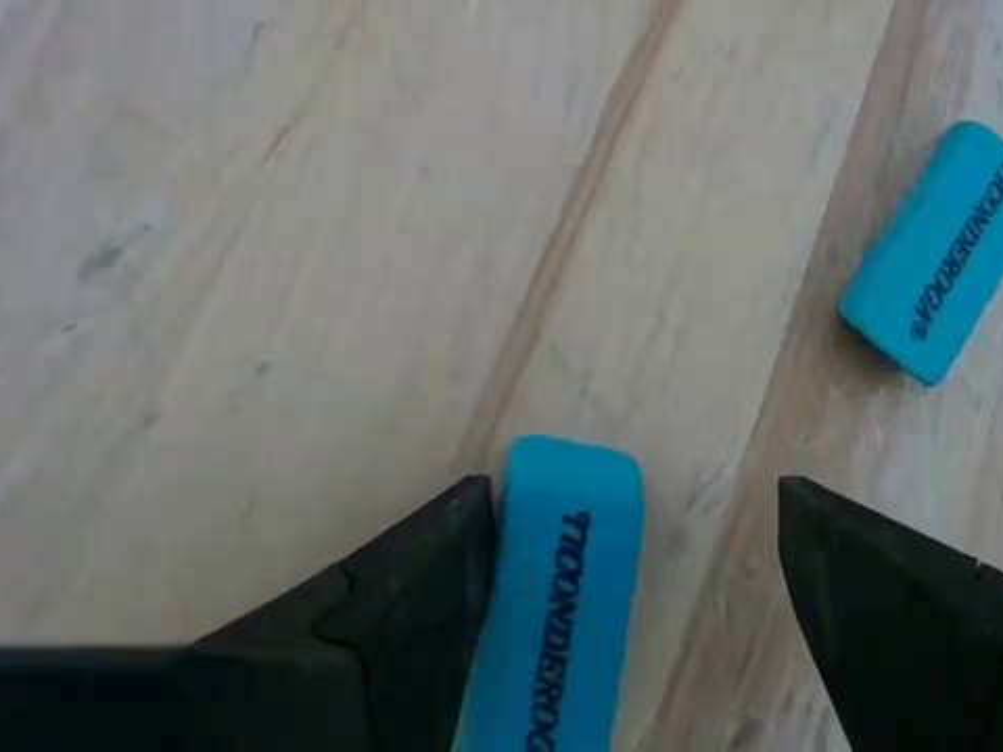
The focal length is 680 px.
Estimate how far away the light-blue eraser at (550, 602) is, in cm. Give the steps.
Real size ≈ 2.1 cm
Opposite edges: (494, 592), (630, 616)
Size in the image = √((630 − 494)² + (616 − 592)²) = 138 px
Depth = focal length × real size / size in the image = 680 × 2.1 / 138 = 10.3 cm
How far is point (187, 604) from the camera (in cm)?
10.3
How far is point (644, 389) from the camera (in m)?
0.12
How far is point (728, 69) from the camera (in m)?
0.12
